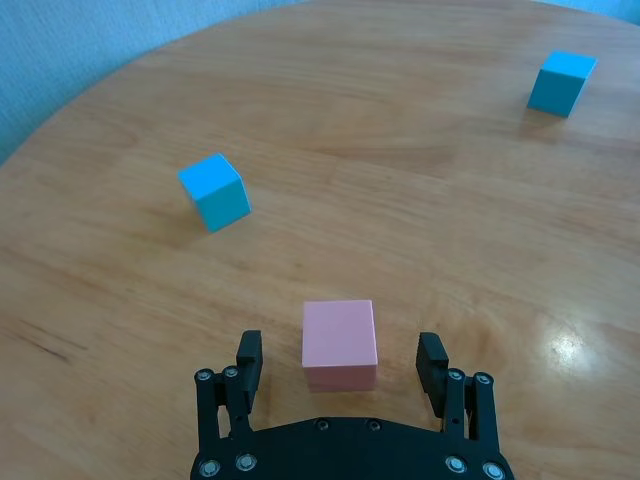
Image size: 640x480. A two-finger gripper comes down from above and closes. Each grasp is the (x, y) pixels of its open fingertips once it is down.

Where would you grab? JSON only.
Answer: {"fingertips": [[520, 86], [595, 104]]}

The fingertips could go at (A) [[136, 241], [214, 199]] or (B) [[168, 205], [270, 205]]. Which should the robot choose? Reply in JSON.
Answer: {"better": "B", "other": "finger_hits_object"}

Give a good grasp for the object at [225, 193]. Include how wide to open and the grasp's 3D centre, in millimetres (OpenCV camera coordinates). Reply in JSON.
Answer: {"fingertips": [[180, 221], [254, 183]], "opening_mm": 53, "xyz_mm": [-62, -27, 252]}

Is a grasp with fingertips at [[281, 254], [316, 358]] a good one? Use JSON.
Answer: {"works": false, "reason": "finger_hits_object"}

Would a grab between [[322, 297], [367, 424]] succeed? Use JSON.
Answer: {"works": true}

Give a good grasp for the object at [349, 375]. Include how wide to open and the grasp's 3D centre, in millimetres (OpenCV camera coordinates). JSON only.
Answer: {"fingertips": [[285, 357], [398, 352]], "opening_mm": 52, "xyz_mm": [12, 51, 180]}

